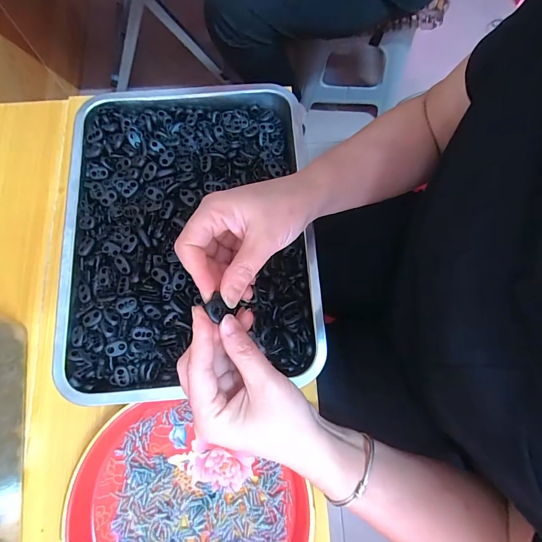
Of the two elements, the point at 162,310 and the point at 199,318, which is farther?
the point at 162,310

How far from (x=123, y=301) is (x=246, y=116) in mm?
277

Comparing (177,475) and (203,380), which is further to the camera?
(177,475)

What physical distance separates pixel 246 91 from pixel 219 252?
264 millimetres

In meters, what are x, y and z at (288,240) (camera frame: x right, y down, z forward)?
(0.013, -0.023, 0.257)

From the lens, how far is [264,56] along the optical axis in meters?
0.809

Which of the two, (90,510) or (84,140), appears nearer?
(90,510)

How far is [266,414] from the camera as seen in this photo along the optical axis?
215 mm

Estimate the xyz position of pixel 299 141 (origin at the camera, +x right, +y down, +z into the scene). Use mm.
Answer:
(90, -408, 1072)

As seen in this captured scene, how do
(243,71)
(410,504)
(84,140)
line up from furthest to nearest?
(243,71) → (84,140) → (410,504)

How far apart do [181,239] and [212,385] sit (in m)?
0.099

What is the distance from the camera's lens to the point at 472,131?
0.323 meters

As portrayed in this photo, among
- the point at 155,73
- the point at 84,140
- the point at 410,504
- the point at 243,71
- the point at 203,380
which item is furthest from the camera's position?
the point at 155,73

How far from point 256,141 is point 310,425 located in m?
0.331

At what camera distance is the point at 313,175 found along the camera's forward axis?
0.275 metres

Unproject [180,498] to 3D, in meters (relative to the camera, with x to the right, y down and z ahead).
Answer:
(-0.089, 0.223, 0.333)

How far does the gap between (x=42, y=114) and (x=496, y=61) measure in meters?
0.543

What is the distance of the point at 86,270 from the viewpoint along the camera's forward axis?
1.208ft

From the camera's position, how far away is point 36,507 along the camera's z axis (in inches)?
13.58

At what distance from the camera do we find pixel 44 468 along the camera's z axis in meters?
0.351

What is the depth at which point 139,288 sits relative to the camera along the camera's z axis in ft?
1.127

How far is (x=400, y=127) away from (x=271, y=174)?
14.6 cm

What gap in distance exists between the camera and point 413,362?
336mm
